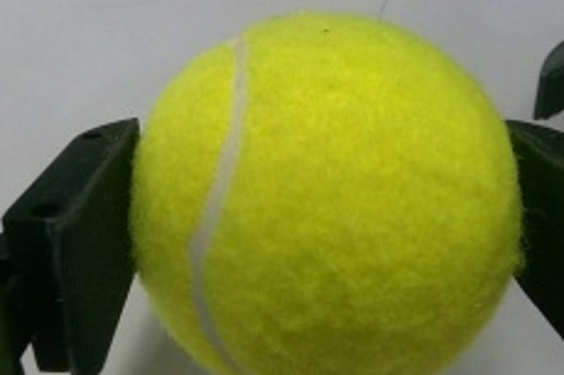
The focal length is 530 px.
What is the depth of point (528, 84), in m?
0.22
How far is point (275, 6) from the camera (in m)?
0.21
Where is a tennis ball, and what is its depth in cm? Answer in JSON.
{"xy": [324, 209], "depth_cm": 7.2}
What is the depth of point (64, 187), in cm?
8.0
